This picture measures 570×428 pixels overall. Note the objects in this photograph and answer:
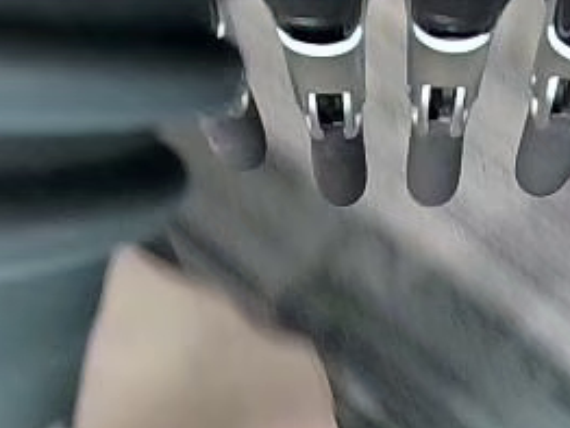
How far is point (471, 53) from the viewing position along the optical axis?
0.14 meters

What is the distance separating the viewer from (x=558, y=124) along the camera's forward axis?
5.40 inches

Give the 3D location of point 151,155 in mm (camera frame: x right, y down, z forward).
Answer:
(-13, -6, 71)

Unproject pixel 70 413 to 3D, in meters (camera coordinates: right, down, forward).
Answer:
(-0.024, 0.023, 0.075)

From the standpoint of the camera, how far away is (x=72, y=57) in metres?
0.06

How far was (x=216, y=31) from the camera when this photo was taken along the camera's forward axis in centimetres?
7.3

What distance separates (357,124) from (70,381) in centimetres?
10.9

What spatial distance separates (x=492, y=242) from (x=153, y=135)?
0.53m

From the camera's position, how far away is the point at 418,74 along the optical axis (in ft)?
0.48

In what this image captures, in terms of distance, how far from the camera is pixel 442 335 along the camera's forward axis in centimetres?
58.2

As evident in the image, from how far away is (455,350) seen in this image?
22.68 inches

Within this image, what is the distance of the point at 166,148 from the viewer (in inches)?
2.91

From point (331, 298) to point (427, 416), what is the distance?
144 millimetres

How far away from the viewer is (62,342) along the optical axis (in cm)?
6.9

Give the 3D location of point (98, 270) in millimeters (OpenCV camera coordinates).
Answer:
(-19, 6, 71)

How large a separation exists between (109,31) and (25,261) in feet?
0.07
